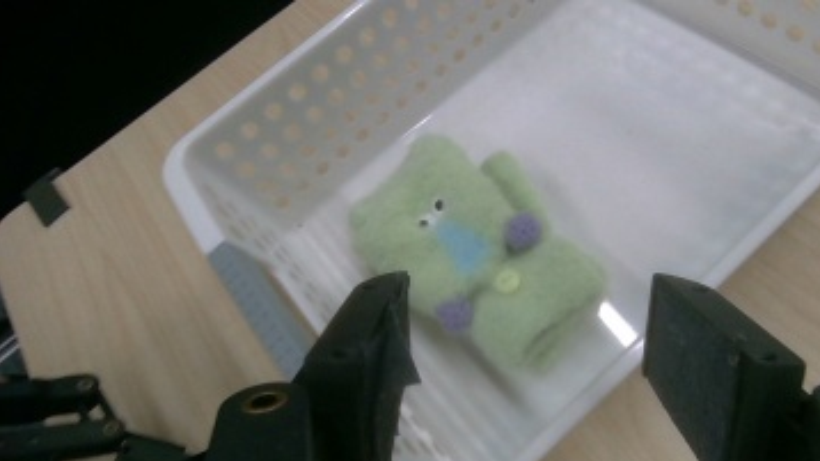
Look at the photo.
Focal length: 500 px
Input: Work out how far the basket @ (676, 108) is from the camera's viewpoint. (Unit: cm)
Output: Around 27.7cm
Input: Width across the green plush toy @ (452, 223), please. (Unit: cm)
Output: Around 7.5cm
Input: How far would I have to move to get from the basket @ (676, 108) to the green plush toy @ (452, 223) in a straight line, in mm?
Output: Around 151mm
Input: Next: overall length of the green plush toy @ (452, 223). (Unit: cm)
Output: Around 11.1cm
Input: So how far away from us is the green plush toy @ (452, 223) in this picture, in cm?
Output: Around 22.3cm
